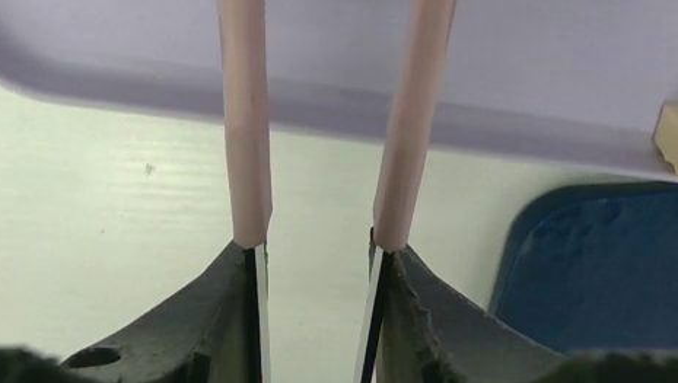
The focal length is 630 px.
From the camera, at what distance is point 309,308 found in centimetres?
24.8

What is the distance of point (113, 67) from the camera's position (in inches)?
7.04

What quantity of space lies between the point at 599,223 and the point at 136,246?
0.561ft

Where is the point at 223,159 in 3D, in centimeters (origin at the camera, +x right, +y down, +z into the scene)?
(-3.8, -1.1, 20.5)

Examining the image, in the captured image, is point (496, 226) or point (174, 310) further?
point (496, 226)

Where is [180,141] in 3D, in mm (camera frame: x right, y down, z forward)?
(-51, -16, 199)

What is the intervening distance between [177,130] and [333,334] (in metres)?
0.110

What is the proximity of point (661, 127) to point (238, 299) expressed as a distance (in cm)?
17.5

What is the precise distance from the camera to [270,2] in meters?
0.175

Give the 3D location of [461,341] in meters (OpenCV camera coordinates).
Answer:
(0.015, 0.019, 0.081)

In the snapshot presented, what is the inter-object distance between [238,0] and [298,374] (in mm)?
205

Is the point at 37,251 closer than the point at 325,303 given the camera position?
Yes

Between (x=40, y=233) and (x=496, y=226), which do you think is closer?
(x=40, y=233)

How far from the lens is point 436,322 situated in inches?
3.48

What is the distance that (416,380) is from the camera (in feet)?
0.237

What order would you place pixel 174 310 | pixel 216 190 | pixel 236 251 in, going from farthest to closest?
pixel 216 190 > pixel 236 251 > pixel 174 310

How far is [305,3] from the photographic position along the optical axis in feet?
0.581

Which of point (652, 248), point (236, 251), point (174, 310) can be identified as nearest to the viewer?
point (174, 310)

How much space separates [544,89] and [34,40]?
0.155 metres

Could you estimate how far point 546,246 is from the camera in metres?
0.243

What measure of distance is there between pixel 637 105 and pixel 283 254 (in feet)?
0.436

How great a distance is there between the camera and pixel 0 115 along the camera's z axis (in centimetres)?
18.5

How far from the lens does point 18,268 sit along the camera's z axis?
0.716 ft
